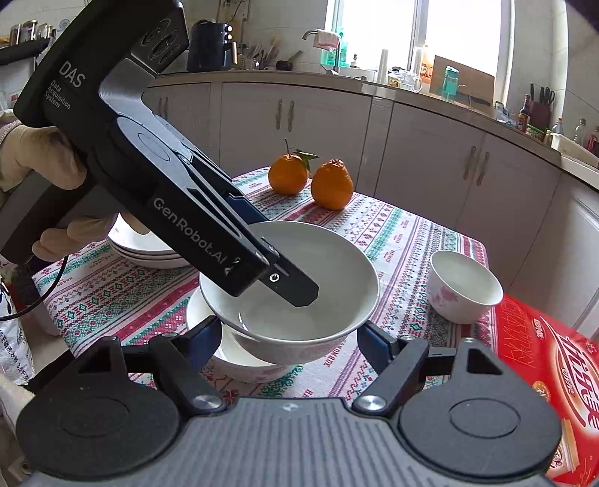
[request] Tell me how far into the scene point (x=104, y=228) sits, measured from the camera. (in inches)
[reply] The camera is 5.0 in from point (x=104, y=228).
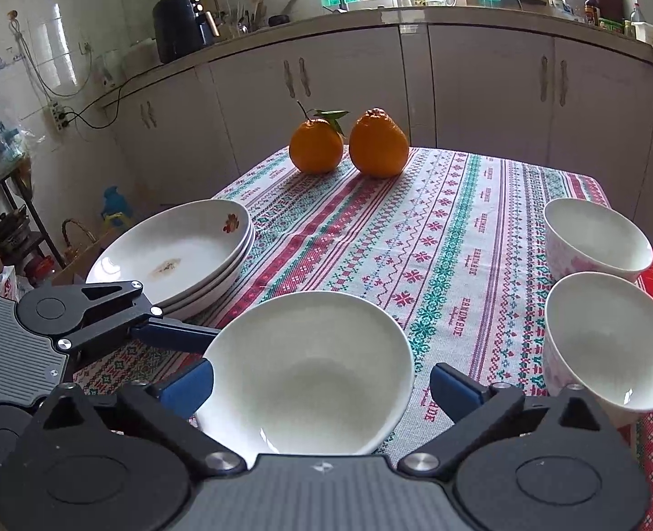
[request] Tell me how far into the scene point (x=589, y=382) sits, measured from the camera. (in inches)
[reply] The camera is 6.5 in from point (x=589, y=382).
